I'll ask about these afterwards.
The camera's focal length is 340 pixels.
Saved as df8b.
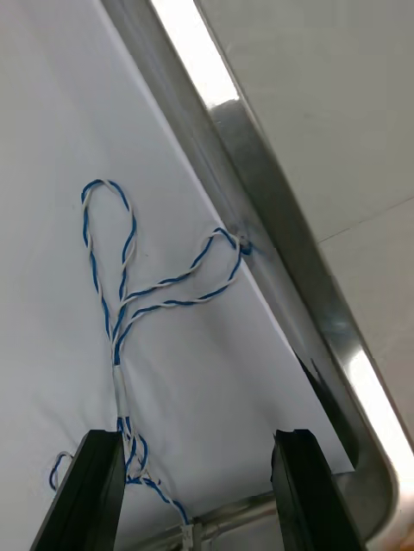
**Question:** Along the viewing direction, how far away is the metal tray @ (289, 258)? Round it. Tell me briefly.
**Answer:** Maybe 10 cm.

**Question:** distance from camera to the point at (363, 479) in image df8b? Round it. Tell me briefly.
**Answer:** About 13 cm.

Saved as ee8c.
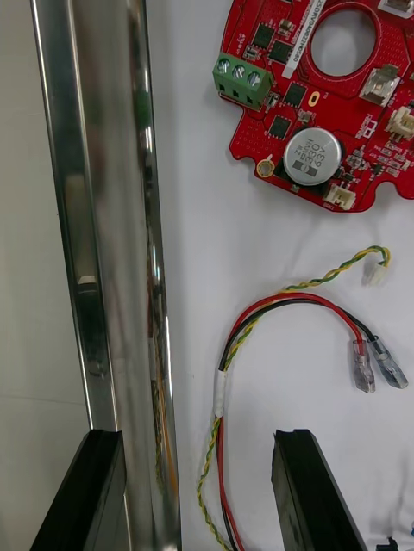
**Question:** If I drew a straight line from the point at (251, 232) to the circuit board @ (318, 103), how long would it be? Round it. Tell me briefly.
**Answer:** Just about 5 cm.

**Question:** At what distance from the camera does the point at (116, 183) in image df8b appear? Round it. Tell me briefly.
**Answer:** Estimated at 13 cm.

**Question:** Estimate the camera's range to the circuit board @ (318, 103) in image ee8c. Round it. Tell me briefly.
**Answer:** Close to 11 cm.

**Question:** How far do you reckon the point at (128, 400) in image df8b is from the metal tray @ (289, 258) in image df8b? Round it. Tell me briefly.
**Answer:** Around 9 cm.

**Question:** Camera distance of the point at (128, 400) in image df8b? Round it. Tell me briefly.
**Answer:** Around 15 cm.

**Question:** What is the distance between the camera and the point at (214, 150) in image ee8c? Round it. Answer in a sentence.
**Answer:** The depth is 12 cm.

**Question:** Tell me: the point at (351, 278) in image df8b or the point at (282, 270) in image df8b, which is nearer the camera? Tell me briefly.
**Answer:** Looks like the point at (282, 270) in image df8b.

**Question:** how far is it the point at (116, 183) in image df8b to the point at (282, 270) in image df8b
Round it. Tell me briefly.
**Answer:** About 7 cm, straight-line.

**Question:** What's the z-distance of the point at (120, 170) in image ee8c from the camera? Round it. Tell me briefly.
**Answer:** About 11 cm from the camera.

